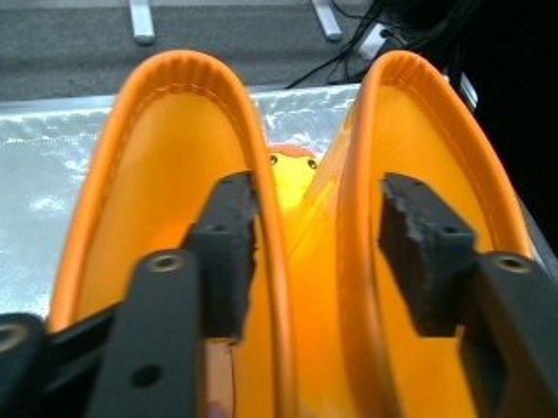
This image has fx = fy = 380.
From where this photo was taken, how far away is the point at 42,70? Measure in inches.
49.4 inches.

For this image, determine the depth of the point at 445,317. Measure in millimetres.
83 millimetres.

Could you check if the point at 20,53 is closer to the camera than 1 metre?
No.

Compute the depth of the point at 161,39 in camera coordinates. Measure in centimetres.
135.1 centimetres.

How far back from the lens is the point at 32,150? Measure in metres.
0.289 metres.

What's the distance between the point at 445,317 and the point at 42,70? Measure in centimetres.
150.0 centimetres.

